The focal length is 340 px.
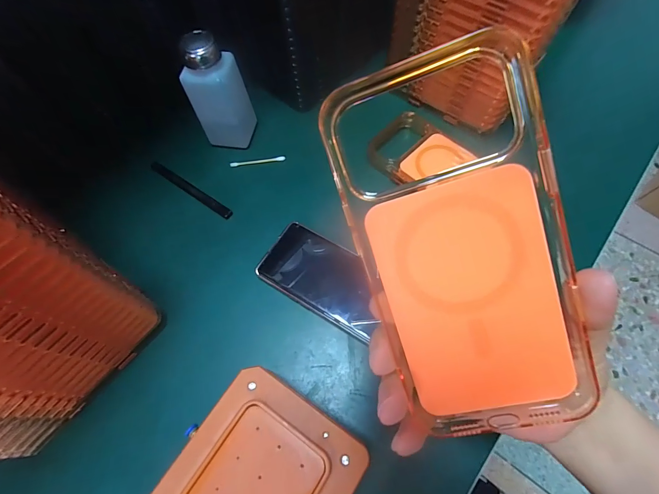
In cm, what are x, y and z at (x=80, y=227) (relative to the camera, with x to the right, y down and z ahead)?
(-31.1, -2.4, 42.1)

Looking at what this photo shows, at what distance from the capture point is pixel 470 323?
6.12 inches

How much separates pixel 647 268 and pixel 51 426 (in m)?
1.535

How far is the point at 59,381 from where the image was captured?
27.2 centimetres

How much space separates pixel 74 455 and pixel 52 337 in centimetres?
15.8

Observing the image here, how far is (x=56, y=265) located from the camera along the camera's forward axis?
0.718 feet

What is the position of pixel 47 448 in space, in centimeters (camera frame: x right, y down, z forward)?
(-25.8, 18.4, 30.8)

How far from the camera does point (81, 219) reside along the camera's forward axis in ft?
1.382

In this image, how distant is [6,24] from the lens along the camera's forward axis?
1.077ft

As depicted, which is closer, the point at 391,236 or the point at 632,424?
the point at 391,236

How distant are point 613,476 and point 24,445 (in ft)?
1.436

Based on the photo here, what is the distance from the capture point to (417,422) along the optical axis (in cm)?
16.3

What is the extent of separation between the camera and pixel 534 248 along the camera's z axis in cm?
14.2

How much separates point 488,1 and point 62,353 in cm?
46.8

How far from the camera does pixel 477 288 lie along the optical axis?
5.97 inches

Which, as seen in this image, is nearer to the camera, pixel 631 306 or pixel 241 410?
pixel 241 410

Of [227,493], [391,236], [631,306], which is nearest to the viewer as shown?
[391,236]

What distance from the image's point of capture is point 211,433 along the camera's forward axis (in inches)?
9.52

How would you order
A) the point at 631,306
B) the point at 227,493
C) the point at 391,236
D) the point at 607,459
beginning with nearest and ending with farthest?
the point at 391,236
the point at 607,459
the point at 227,493
the point at 631,306

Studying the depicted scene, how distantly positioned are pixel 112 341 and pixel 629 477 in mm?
382

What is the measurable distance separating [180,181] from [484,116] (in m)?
0.403

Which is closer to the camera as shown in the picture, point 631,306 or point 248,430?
point 248,430

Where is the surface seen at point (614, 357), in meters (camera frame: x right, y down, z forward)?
(0.854, 0.331, 1.003)
